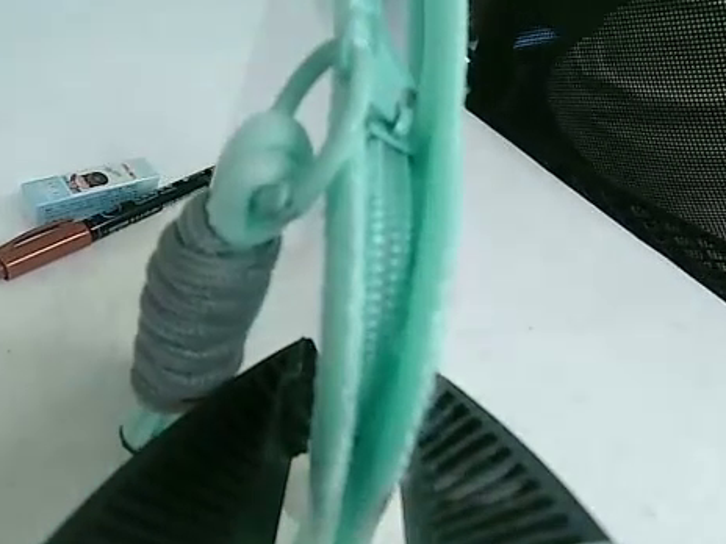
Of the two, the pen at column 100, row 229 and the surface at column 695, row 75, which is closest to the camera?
The pen at column 100, row 229
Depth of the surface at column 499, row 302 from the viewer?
Roughly 0.34 meters
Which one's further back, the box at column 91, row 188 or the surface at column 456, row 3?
The box at column 91, row 188
